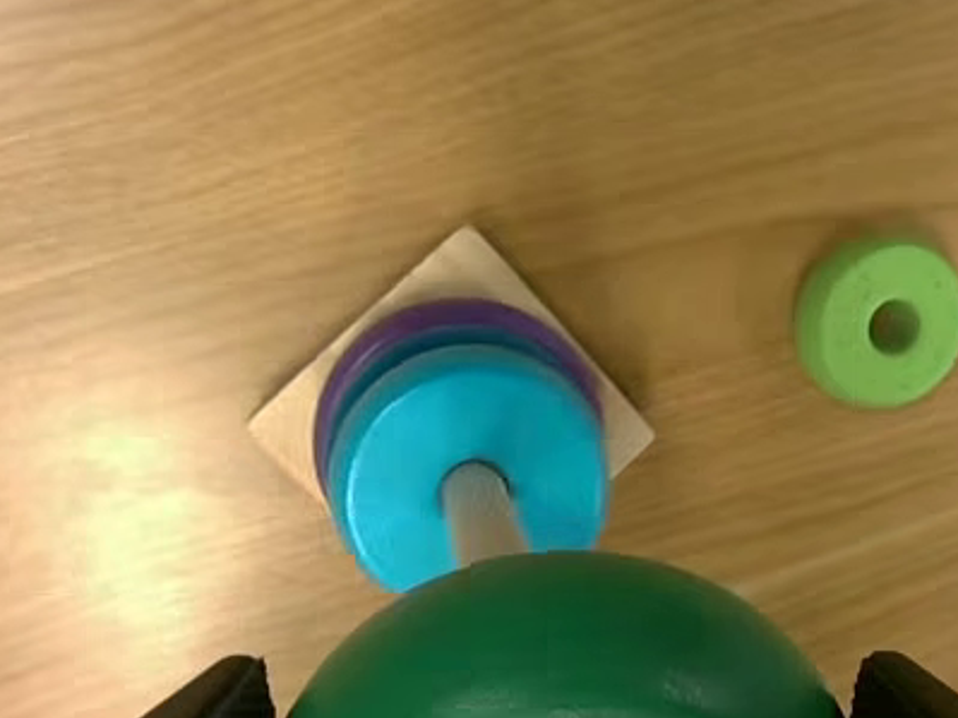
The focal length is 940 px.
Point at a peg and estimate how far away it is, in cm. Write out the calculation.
Pixel: (483, 512)
Edges: (447, 519), (512, 504)
Apparent span = √((512 - 447)² + (519 - 504)²) = 67 px
True span ≈ 1.3 cm
Depth = focal length · true span / apparent span = 940 · 1.3 / 67 = 18.2 cm
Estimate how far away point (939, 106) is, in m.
0.291
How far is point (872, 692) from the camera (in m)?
0.082
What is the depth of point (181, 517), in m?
0.278
